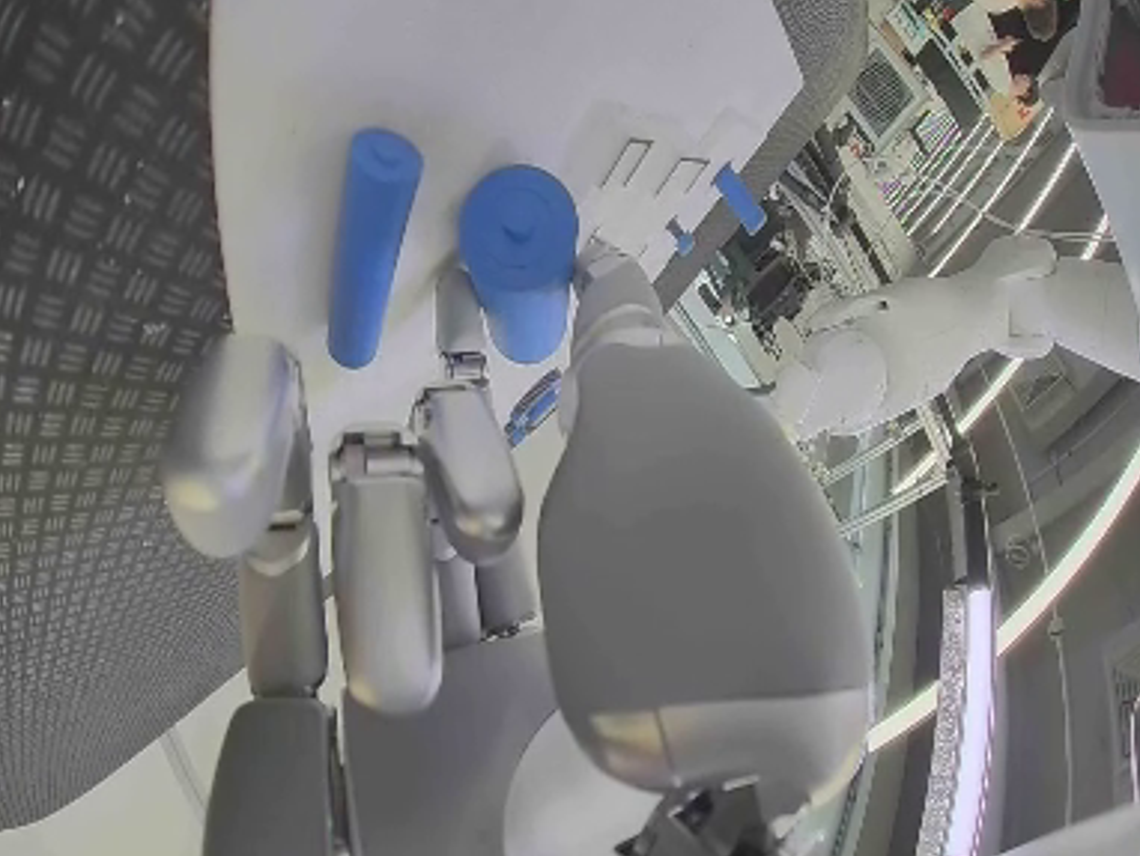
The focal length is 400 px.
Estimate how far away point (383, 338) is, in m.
0.121
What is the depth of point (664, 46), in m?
0.111
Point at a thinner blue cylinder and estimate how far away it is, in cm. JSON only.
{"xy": [371, 240], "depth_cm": 6.9}
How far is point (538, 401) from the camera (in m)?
0.359
